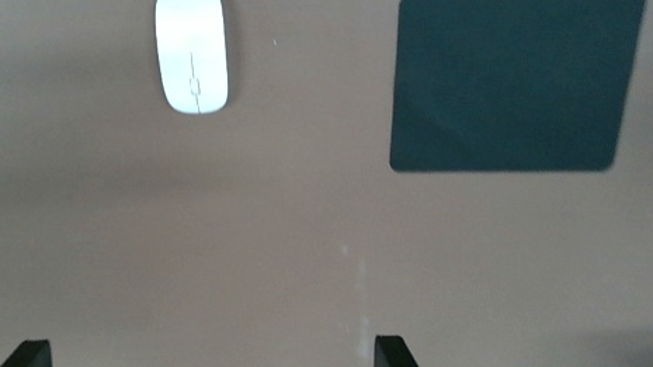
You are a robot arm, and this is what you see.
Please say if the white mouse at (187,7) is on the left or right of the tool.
Pretty sure it's left.

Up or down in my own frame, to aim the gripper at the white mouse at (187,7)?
You'd move up.

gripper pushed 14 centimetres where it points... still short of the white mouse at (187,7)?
Yes.

